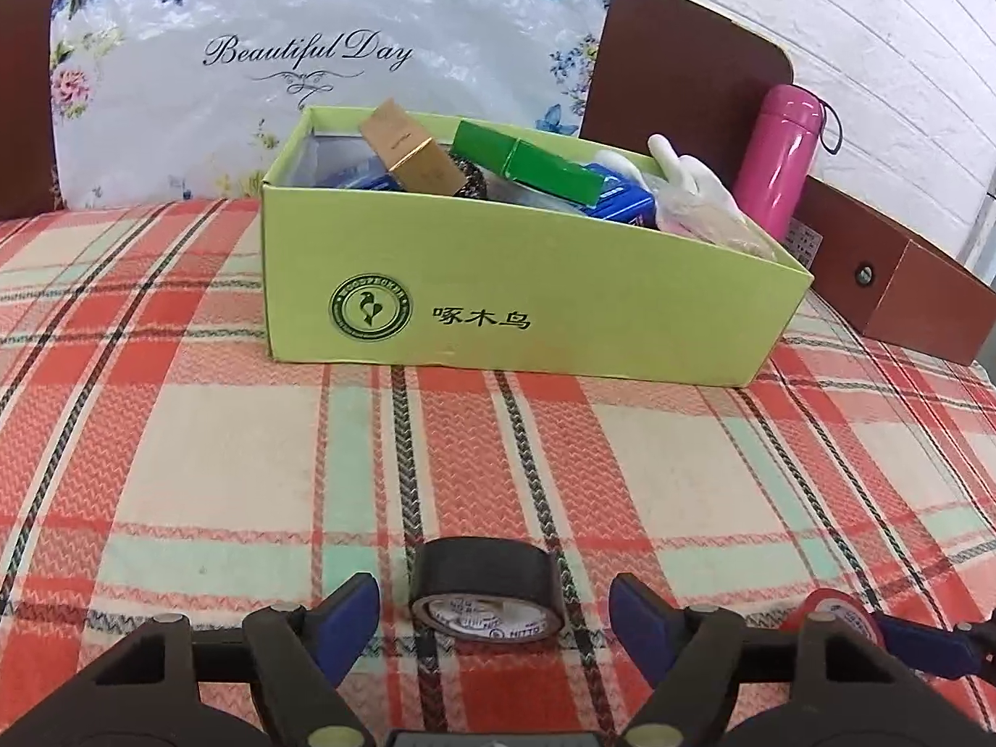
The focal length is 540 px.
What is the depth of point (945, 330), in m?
0.434
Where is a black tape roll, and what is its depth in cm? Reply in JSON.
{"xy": [485, 590], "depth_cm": 13.7}
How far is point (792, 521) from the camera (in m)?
0.231
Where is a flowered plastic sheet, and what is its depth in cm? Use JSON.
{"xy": [328, 71], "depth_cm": 34.0}
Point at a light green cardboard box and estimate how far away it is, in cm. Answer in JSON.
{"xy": [524, 288], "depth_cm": 23.1}
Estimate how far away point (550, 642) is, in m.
0.164
